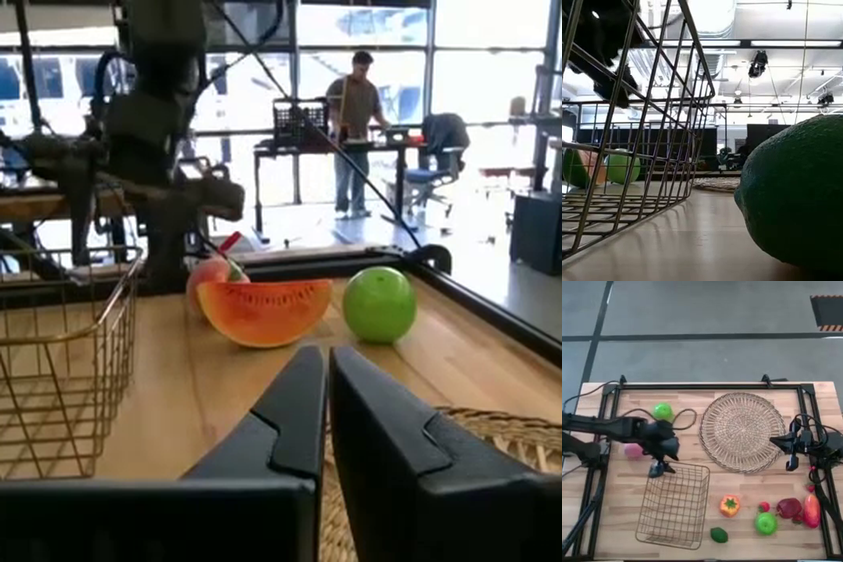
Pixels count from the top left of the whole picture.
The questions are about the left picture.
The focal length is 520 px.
Length of the red slice at (263, 310) (longest side)?
Answer: About 0.131 m.
What does the apple at (380, 303) measure across?
Answer: About 0.077 m.
The red slice at (263, 310) less wide than 0.048 m? (Y/N)
Answer: N.
hey which is further back, the mat at (547, 446) or the red slice at (263, 310)
Answer: The red slice.
The apple at (380, 303) is how far from the camera?
Answer: About 0.548 m.
